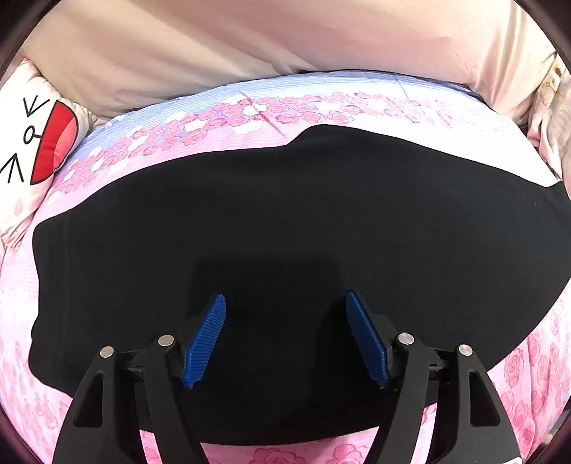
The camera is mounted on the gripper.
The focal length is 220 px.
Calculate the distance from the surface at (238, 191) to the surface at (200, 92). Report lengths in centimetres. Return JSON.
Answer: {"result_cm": 35.5}
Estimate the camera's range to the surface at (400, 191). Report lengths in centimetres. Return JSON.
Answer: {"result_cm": 15.1}
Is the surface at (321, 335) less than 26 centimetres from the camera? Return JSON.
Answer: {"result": true}
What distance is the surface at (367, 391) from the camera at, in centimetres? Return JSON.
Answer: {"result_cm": 9.3}
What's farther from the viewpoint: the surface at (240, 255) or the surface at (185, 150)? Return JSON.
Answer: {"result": "surface at (185, 150)"}
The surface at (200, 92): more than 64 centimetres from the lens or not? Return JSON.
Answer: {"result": false}
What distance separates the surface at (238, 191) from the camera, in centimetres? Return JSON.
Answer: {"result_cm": 15.1}
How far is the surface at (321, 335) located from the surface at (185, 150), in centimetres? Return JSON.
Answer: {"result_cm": 24.4}
